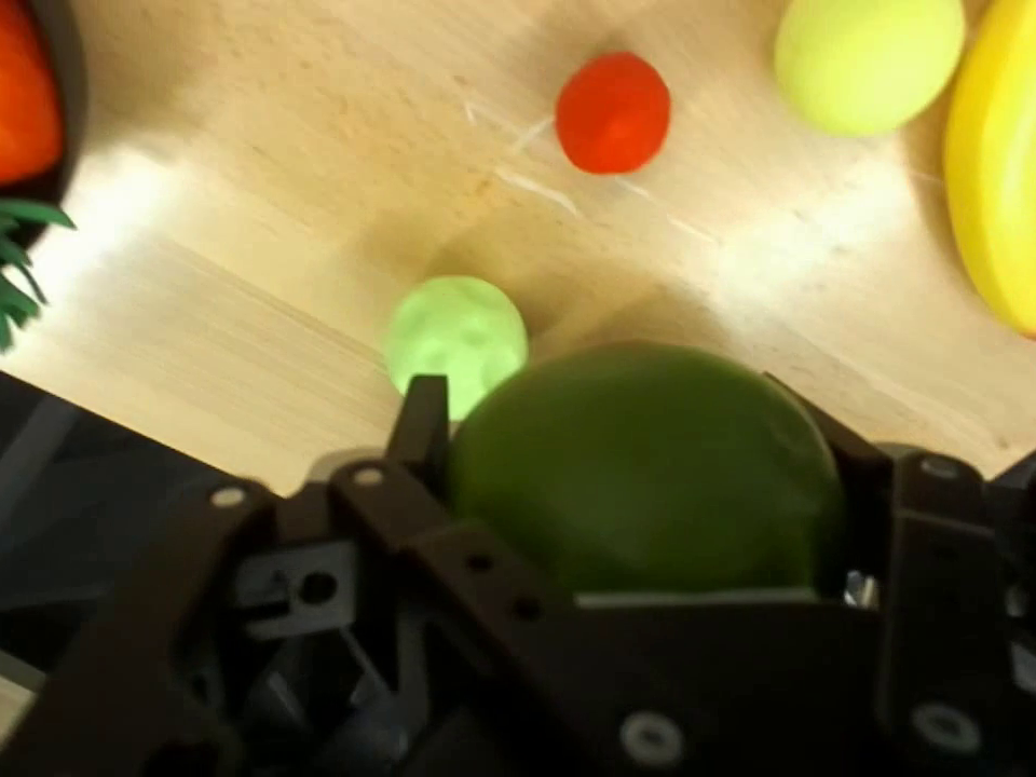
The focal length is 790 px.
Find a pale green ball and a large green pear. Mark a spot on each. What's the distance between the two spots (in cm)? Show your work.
Pale green ball: pixel (455, 337), depth ≈ 33.4 cm
Large green pear: pixel (650, 476), depth ≈ 11.6 cm
Gap in the image plane ≈ 5.0 cm
Depth gap = 33.4 - 11.6 = 21.8 cm
Distance = sqrt(gap in the image plane^2 + depth gap^2) = sqrt(5.0^2 + 21.8^2) = 22.4 cm
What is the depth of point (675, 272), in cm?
36.6
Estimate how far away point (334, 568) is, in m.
0.12
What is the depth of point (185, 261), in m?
0.37
